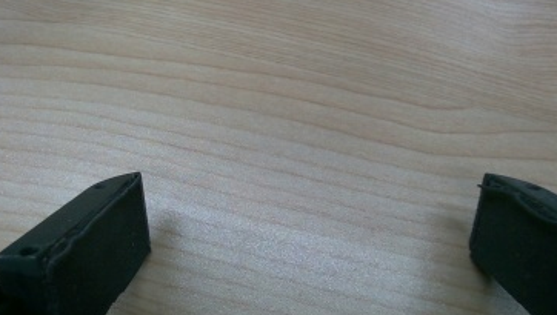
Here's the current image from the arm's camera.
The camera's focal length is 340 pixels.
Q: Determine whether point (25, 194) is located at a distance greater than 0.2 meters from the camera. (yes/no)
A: no
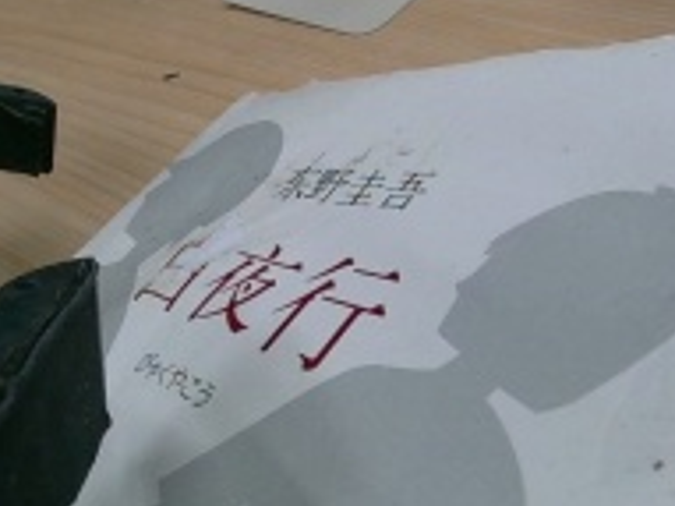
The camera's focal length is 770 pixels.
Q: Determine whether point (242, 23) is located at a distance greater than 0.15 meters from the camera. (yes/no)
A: yes
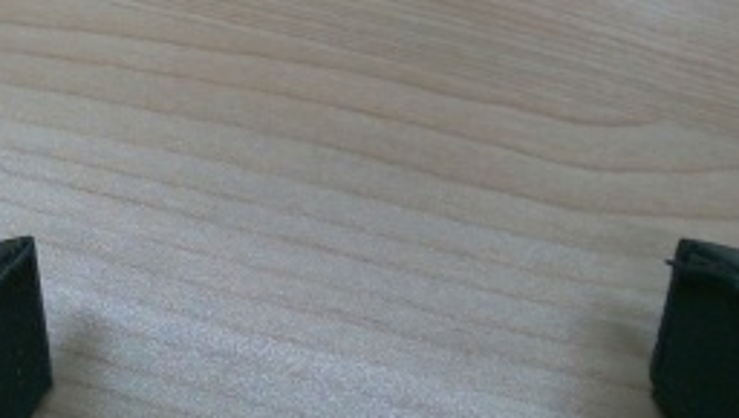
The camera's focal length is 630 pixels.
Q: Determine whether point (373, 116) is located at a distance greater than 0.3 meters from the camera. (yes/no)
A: no
